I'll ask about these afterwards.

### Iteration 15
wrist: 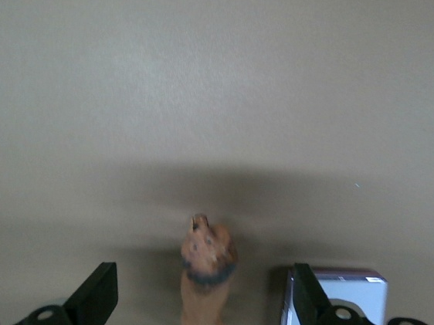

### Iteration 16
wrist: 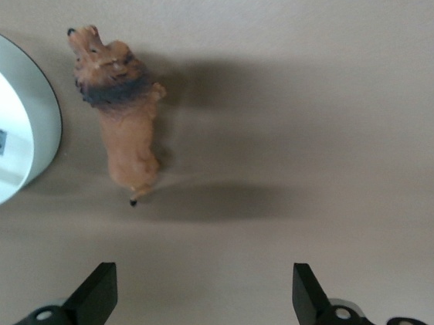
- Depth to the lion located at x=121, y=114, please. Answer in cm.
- About 15.1 cm.
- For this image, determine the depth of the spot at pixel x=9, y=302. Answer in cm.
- About 28.8 cm.
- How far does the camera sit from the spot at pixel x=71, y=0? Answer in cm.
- About 18.3 cm.
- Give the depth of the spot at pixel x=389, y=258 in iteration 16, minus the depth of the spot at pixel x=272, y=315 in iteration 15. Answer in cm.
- 4.0 cm.
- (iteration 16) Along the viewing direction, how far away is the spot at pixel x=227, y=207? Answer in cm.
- About 24.9 cm.
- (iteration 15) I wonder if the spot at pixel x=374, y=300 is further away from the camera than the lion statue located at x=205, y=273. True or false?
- True.
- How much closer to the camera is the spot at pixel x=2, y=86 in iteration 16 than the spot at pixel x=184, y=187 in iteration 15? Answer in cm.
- 5.4 cm.
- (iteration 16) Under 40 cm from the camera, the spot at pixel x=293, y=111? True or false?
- True.
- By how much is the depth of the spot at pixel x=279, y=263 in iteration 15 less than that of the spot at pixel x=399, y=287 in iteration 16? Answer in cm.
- 6.1 cm.
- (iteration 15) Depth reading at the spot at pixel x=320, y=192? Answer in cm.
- About 22.6 cm.
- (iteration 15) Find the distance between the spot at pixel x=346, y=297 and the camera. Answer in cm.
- About 22.0 cm.
